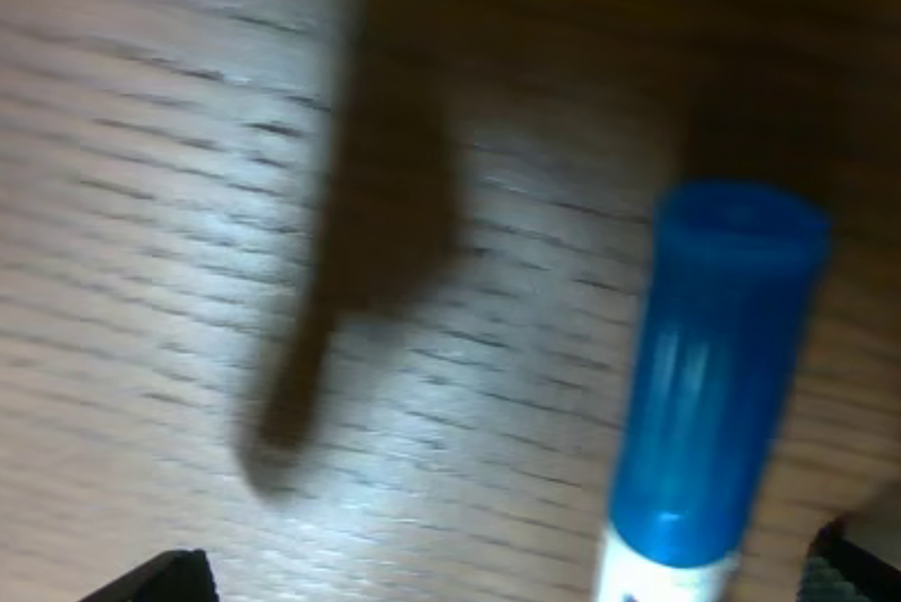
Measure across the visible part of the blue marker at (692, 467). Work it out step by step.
Actual size ≈ 1.4 cm
Endpoints: (622, 456), (759, 478)
Apparent size = sqrt((759 - 622)^2 + (478 - 456)^2) = 139 px
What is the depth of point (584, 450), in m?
0.090
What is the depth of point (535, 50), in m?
0.064
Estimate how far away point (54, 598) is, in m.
0.133
